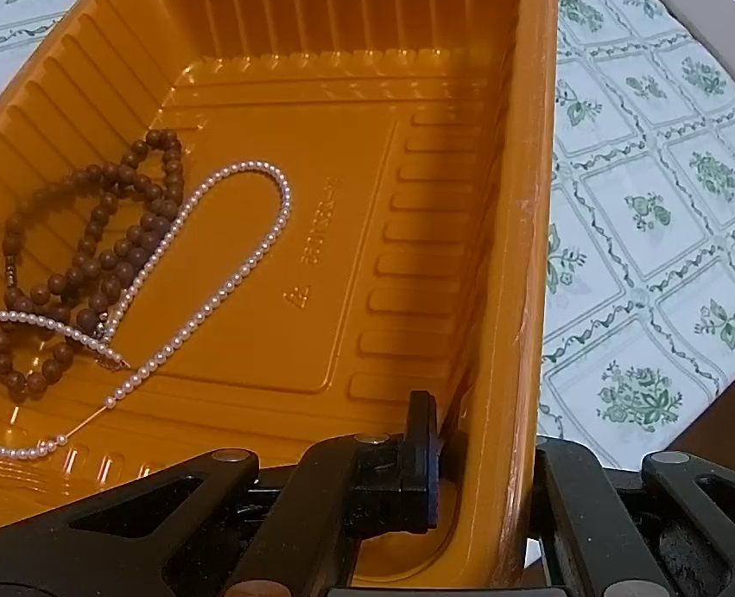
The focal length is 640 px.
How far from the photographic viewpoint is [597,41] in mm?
446

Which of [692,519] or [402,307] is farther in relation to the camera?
[402,307]

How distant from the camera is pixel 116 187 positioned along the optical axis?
0.257 meters

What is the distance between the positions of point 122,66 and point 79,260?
0.093m

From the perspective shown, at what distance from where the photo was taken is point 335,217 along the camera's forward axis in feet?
0.756

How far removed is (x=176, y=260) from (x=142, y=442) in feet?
0.231

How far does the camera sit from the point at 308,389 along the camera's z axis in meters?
0.196

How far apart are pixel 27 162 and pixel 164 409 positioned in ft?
0.363

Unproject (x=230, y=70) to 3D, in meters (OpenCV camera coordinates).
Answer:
(-0.068, -0.108, 0.294)

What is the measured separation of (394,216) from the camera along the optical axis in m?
0.225

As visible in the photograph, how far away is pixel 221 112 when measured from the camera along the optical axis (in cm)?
27.6

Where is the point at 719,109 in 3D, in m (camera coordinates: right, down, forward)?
(0.292, -0.157, 0.468)

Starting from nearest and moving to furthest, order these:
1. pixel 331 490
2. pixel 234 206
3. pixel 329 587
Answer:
pixel 329 587, pixel 331 490, pixel 234 206

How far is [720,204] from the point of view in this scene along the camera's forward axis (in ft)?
1.322

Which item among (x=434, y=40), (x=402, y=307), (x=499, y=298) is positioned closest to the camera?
(x=499, y=298)

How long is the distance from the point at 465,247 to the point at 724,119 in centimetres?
38.9

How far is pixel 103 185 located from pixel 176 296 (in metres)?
0.072

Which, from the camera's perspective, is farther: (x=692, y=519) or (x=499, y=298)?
(x=499, y=298)

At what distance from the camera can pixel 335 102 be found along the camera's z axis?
0.872 feet

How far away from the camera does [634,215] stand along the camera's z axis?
365 millimetres

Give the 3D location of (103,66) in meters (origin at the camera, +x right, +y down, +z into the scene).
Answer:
(-0.119, -0.099, 0.256)

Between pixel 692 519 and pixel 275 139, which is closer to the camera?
pixel 692 519

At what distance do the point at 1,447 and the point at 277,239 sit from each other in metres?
0.124
